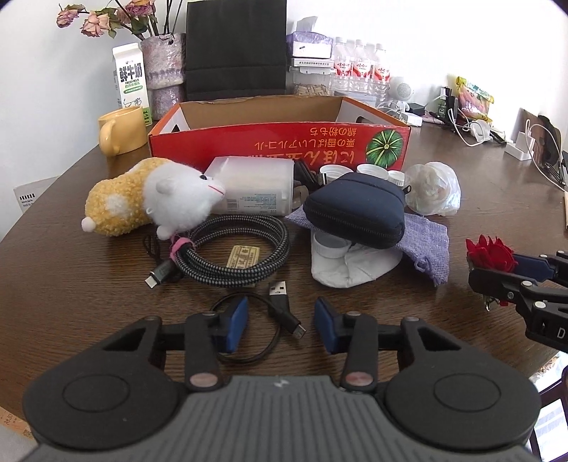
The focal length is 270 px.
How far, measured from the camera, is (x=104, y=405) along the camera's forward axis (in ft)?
0.134

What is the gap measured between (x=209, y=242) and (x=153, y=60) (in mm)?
579

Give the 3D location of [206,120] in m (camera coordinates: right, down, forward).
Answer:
(-0.143, -0.218, 0.447)

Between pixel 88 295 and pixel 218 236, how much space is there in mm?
124

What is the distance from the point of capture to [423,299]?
0.175 metres

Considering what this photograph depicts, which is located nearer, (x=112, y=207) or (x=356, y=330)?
(x=356, y=330)

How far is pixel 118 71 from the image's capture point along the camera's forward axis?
1.462 feet

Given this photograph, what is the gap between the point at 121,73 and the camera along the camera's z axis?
454 mm

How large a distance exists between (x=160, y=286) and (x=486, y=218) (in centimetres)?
36.8

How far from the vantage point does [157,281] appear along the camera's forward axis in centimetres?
17.3

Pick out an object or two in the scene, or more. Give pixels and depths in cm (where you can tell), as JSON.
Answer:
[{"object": "dark pouch", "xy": [355, 217], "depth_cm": 16.0}, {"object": "thin black USB cable", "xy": [280, 312]}, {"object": "open red cardboard box", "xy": [277, 142], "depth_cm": 28.2}, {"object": "plush toy", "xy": [152, 202], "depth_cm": 18.2}, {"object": "white container", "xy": [255, 188], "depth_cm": 23.1}, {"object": "white mask", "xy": [348, 266], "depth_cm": 18.3}]

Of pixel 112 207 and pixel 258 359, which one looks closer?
pixel 258 359

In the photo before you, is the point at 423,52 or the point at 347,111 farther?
the point at 423,52

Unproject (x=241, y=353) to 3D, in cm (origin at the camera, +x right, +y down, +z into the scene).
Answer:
(-2.4, 6.9, 14.5)

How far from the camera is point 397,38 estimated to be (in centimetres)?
58.9

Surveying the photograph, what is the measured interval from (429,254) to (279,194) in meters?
0.135

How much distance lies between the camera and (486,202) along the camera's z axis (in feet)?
0.993

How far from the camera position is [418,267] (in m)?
0.166
